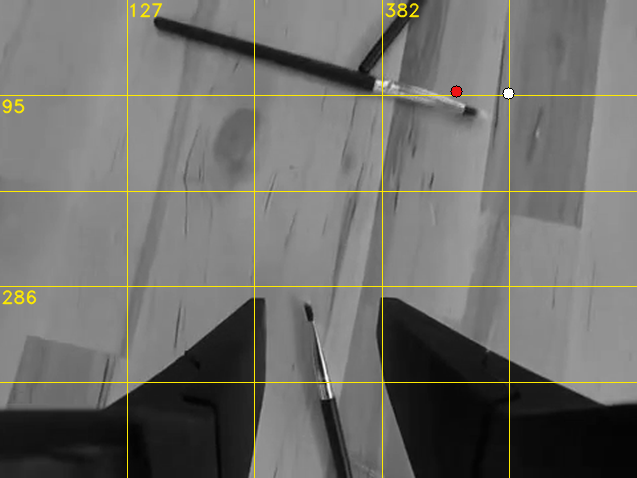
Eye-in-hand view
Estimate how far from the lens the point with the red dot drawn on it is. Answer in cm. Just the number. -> 19.8
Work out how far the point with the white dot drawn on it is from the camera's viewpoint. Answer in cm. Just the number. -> 19.9
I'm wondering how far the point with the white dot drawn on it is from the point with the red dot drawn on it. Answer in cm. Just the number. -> 2.3
